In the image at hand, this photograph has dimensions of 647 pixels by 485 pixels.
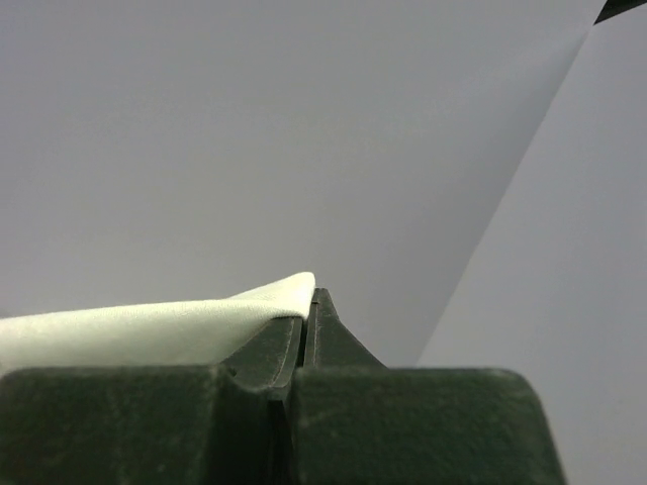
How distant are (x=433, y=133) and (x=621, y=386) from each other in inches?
17.93

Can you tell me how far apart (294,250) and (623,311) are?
526mm

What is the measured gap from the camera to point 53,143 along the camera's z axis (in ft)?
2.302

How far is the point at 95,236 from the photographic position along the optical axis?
0.772 m

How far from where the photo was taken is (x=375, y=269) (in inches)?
31.09

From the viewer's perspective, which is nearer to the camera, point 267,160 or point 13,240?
point 267,160

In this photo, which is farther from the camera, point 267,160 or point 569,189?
point 267,160

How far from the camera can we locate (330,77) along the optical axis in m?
0.649

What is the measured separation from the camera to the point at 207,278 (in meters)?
0.800

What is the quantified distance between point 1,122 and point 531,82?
0.917 meters

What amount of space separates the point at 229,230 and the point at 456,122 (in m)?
0.455

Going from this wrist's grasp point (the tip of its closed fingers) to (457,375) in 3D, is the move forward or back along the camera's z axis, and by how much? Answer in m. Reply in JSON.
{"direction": "back", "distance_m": 0.114}

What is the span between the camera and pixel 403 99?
663mm

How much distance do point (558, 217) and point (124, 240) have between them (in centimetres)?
77.6

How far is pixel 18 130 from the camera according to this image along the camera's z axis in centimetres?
69.9

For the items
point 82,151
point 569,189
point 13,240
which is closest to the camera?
point 569,189

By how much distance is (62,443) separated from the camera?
3.2 centimetres

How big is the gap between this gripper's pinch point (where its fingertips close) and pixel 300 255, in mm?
634

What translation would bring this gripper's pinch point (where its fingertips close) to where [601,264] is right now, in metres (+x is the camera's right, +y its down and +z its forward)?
(0.387, 0.007, 0.395)

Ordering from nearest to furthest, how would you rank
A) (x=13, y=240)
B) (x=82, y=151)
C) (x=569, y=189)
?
(x=569, y=189)
(x=82, y=151)
(x=13, y=240)

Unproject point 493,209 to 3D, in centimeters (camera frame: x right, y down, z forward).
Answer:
(31.3, -6.5, 73.9)

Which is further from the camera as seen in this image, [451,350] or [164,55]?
[451,350]

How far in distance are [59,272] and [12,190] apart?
17.7 centimetres

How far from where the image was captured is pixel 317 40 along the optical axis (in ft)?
2.061

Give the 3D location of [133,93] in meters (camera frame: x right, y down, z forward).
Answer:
(-0.323, -0.254, 0.661)

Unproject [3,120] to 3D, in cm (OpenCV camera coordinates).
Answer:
(-56.9, -21.9, 69.2)

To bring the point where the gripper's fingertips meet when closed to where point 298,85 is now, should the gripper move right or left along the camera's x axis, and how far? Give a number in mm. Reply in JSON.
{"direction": "left", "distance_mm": 40}
